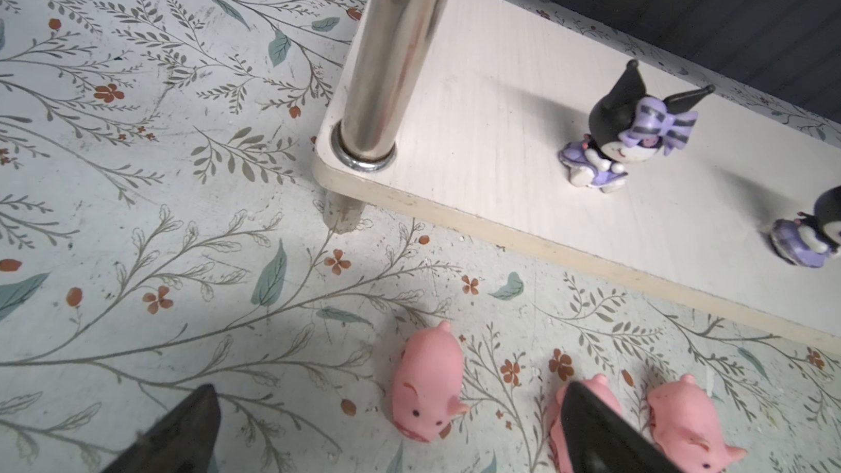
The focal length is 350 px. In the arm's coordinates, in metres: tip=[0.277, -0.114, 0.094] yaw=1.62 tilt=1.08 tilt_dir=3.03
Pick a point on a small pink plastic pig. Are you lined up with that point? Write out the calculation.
Small pink plastic pig: at (429, 373)
Spot straight below the gripper: (337, 426)
Gap right in the image ≈ 0.037 m
Gap up in the image ≈ 0.018 m
Image right, in the arm's axes = (cos(yaw), sin(yaw)) = (cos(1.62), sin(1.62)) = (-0.049, 0.999)
Image up, in the arm's axes = (-sin(yaw), cos(yaw)) = (-0.999, -0.049)
Move = gap right × image right + gap up × image up = 0.037 × (-0.049, 0.999) + 0.018 × (-0.999, -0.049) = (-0.020, 0.036) m
New position = tip + move = (0.277, -0.114) + (-0.020, 0.036) = (0.257, -0.078) m
Length of the move = √((-0.020)² + 0.036²) = 0.041 m
Lined up (within 0.02 m)? 0.041 ≥ 0.02, so no
